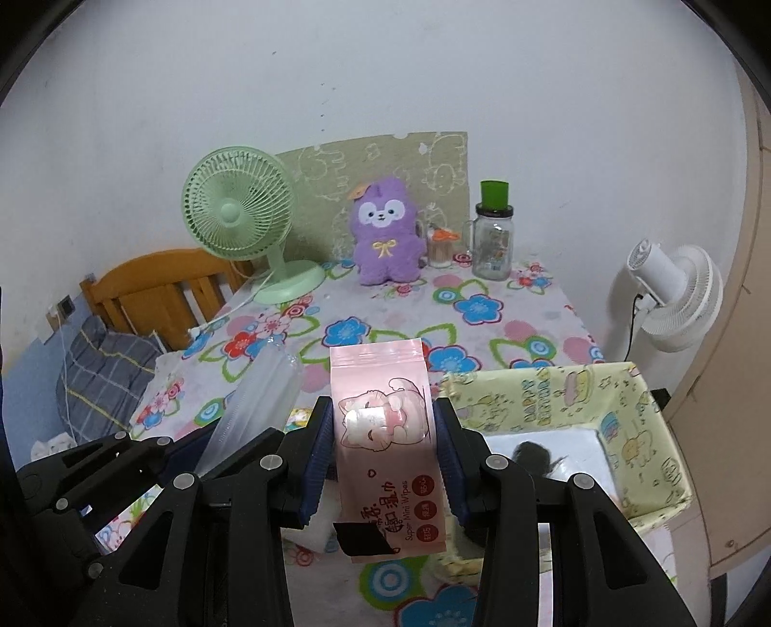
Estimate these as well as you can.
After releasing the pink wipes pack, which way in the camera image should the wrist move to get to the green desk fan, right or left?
left
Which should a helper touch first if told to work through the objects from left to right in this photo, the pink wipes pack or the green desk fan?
the green desk fan
